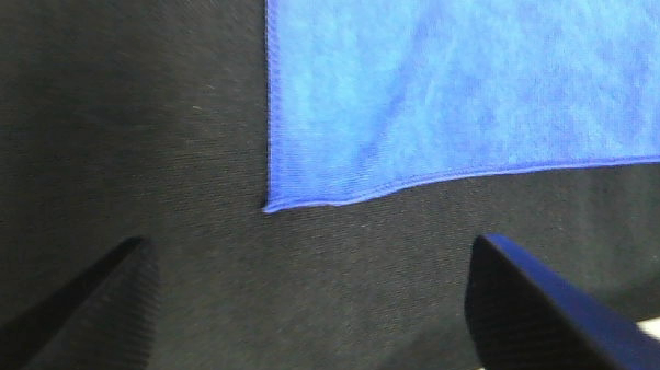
**Question:** Under 280 mm from my fingertips to the blue cloth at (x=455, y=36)?
A. No
B. Yes
**Answer:** B

